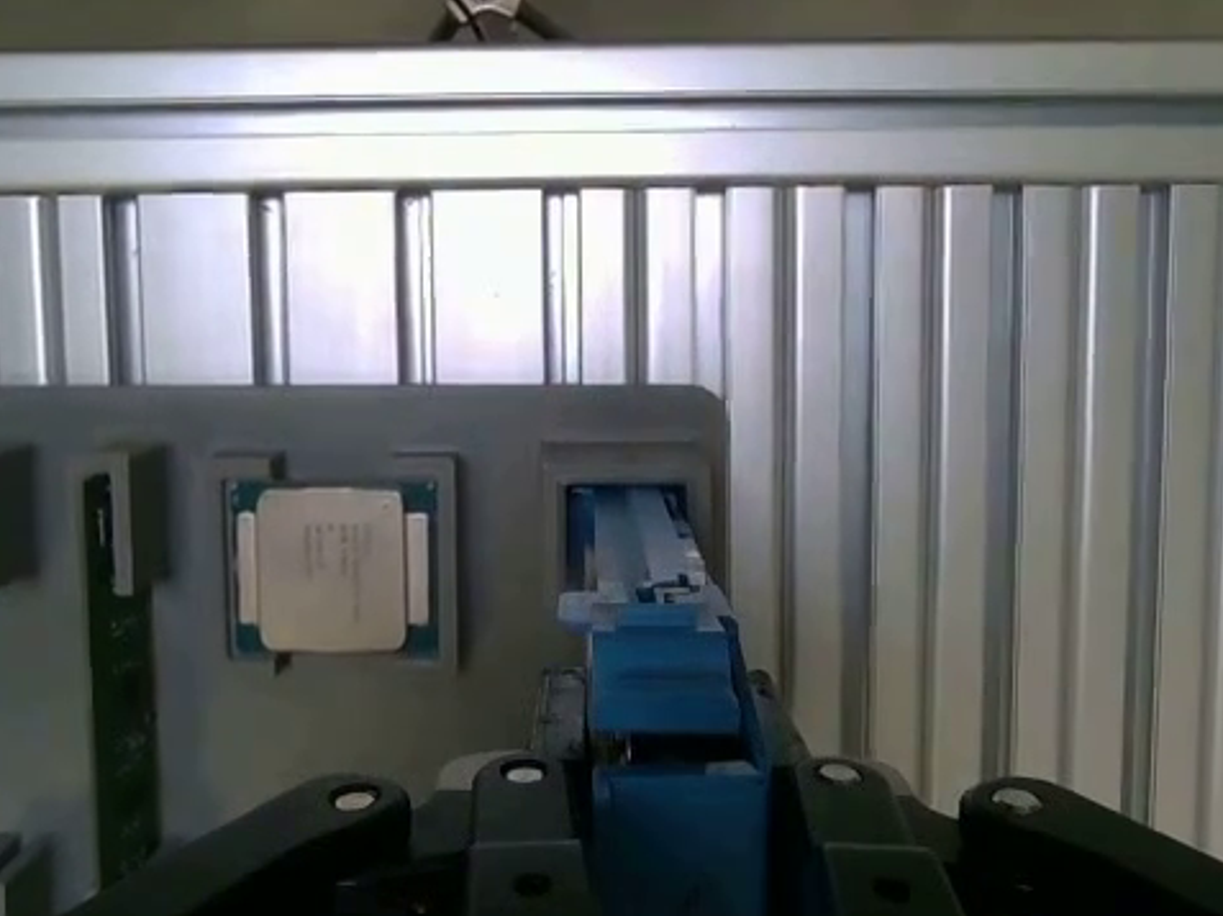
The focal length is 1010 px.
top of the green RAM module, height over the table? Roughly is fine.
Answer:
30 millimeters
